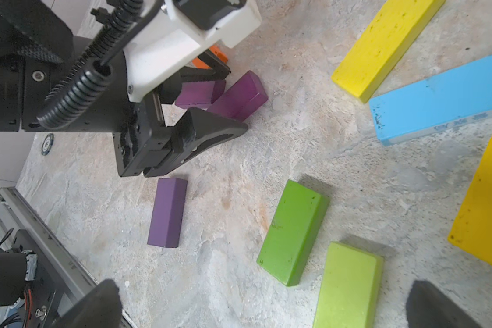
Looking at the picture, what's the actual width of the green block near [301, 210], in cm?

I'd say 3.2 centimetres.

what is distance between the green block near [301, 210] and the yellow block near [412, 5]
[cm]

Roughly 14.8 centimetres in a straight line.

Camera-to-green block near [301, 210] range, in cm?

20.2 centimetres from the camera.

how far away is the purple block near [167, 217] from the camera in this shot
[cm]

About 28.0 centimetres.

